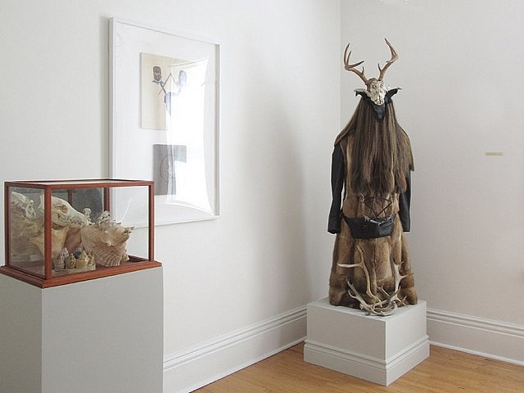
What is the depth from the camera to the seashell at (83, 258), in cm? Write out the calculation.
Opposite edges: (83, 249), (79, 268)
True size parallel to the image plane ≈ 6.1 cm
Size in pixels = √((83 - 79)² + (268 - 249)²) = 19 px
Focal length ≈ 550 px
Distance = focal length × true size / size in pixels = 550 × 6.1 / 19 = 176.6 cm
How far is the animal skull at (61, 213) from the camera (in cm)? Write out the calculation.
Opposite edges: (39, 204), (88, 224)
True size parallel to the image plane ≈ 17.0 cm
Size in pixels = √((88 - 39)² + (224 - 204)²) = 53 px
Distance = focal length × true size / size in pixels = 550 × 17.0 / 53 = 176.4 cm
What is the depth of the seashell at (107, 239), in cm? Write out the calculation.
Opposite edges: (107, 211), (107, 267)
True size parallel to the image plane ≈ 18.5 cm
Size in pixels = 267 - 211 = 56 px
Distance = focal length × true size / size in pixels = 550 × 18.5 / 56 = 181.7 cm
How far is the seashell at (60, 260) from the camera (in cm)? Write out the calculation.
Opposite edges: (64, 247), (56, 270)
True size parallel to the image plane ≈ 7.5 cm
Size in pixels = √((64 - 56)² + (270 - 247)²) = 24 px
Distance = focal length × true size / size in pixels = 550 × 7.5 / 24 = 171.9 cm
